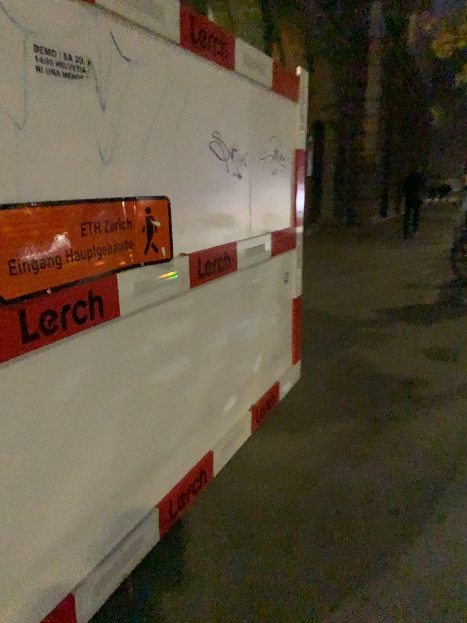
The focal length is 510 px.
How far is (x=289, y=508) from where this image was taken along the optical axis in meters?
2.32

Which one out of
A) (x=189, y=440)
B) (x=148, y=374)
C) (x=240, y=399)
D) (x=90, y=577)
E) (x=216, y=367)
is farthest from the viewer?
(x=240, y=399)

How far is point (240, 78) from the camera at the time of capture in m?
2.54

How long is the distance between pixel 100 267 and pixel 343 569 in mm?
1433

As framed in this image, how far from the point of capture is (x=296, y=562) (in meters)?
1.99

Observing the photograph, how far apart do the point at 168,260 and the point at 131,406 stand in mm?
565

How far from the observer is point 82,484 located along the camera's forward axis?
5.50 ft

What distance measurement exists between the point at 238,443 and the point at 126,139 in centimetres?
175

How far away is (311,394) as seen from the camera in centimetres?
358

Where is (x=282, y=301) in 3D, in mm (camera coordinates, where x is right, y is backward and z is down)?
(334, -3457, -19)

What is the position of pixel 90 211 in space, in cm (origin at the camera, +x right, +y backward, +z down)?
(-44, -158, -29)

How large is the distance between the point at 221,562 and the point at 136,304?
1046mm

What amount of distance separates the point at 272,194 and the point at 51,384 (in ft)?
6.59

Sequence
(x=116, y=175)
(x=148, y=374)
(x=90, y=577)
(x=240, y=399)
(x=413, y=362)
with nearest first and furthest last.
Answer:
1. (x=90, y=577)
2. (x=116, y=175)
3. (x=148, y=374)
4. (x=240, y=399)
5. (x=413, y=362)

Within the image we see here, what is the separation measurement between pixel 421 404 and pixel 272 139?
1956mm

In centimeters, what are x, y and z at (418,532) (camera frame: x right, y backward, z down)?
(78, -216, 96)

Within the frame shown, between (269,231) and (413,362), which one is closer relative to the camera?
(269,231)

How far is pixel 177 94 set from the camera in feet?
6.59

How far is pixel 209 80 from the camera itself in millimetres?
2254

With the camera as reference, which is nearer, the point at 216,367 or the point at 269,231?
the point at 216,367

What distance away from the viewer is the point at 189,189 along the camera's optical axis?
7.17 ft

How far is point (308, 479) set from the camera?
8.35 ft

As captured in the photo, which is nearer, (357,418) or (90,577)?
(90,577)
